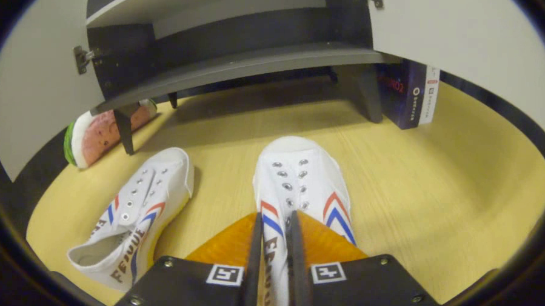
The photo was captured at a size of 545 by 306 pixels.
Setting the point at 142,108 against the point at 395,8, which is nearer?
the point at 395,8

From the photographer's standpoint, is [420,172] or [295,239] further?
[420,172]

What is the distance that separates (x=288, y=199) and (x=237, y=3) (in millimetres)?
514

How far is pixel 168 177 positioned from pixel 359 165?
0.217 metres

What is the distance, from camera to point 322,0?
344mm

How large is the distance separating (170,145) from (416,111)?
0.435m

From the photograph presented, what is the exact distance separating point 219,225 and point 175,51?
509mm

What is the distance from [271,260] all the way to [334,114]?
0.294m

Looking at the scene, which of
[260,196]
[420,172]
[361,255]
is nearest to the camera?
[361,255]

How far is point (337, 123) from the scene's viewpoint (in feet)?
0.997

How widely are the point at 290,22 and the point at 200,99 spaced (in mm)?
347

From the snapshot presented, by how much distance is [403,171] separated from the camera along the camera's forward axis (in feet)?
0.641

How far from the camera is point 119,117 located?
0.871 feet

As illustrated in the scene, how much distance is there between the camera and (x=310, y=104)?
375mm

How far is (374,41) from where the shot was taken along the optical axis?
197mm

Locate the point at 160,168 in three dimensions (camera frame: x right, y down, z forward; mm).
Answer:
(-128, 23, 197)

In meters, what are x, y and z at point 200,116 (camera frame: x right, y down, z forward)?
(-0.161, -0.090, 0.408)

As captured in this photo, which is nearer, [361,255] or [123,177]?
[361,255]

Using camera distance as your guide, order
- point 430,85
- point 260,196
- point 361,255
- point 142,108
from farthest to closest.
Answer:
1. point 142,108
2. point 430,85
3. point 260,196
4. point 361,255

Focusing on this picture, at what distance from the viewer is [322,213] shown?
0.140m

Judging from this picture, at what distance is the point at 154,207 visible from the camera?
14.9cm

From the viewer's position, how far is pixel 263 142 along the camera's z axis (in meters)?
0.292

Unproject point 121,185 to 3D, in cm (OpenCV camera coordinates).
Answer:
(-24.8, 6.8, 24.6)
